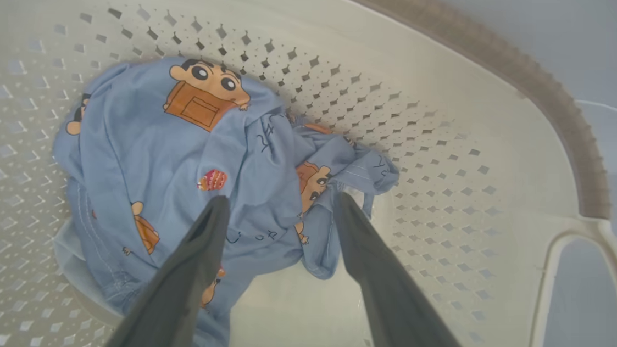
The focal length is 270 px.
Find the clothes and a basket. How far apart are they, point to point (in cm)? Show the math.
Clothes: pixel (157, 149), depth ≈ 16.1 cm
Basket: pixel (432, 121), depth ≈ 15.1 cm
Offset across the image ≈ 16.2 cm
Depth offset = 16.1 − 15.1 = 1.0 cm
Distance = √(offset across the image² + depth offset²) = √(16.2² + 1.0²) = 16.2 cm
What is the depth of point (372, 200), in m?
0.219
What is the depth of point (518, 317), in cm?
12.7
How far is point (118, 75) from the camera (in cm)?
15.3
